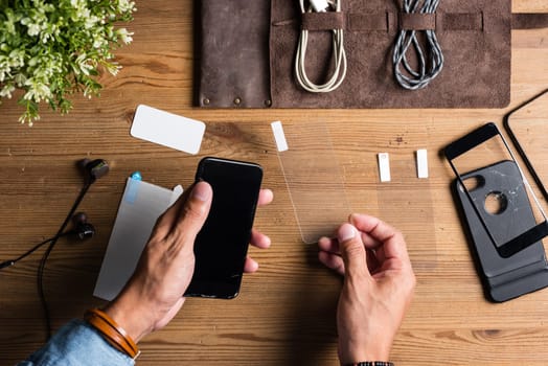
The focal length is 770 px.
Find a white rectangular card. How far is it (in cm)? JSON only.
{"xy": [167, 129], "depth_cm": 82.0}
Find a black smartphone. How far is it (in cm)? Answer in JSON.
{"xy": [225, 227], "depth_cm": 78.6}
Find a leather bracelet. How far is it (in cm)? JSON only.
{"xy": [112, 333], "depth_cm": 70.3}
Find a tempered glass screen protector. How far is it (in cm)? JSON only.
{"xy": [312, 179], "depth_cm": 82.8}
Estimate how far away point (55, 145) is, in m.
0.819
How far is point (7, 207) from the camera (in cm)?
81.7
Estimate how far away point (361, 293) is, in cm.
76.7
